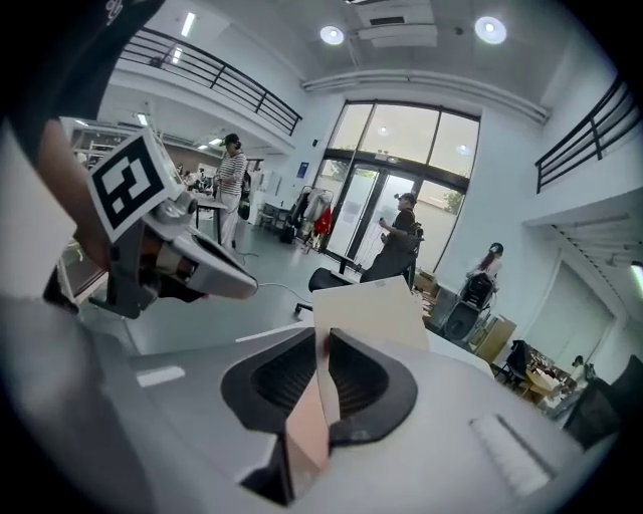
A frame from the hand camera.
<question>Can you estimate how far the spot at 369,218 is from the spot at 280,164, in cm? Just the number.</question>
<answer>316.3</answer>
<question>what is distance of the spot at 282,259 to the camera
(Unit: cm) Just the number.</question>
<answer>256.6</answer>
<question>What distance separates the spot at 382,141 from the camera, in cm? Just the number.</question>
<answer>286.1</answer>
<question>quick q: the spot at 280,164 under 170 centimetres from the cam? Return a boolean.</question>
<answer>False</answer>
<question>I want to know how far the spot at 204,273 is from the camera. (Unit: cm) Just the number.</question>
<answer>10.8</answer>
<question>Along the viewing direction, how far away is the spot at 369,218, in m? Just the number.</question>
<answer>3.198</answer>
